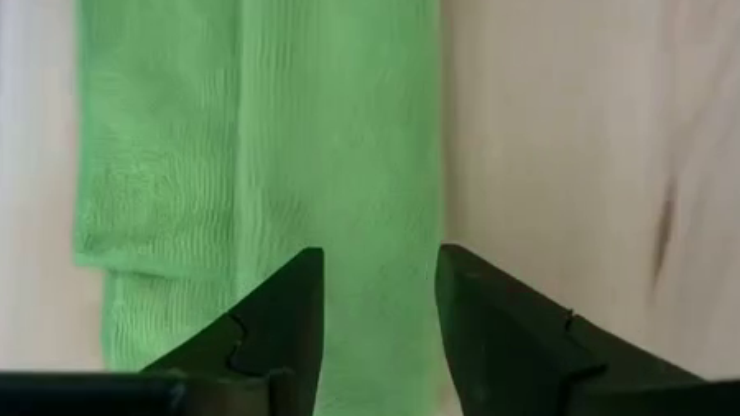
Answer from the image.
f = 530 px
The end effector reaches the green towel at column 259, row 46 with its fingertips after moving 32 mm left, 39 mm up and 80 mm forward.
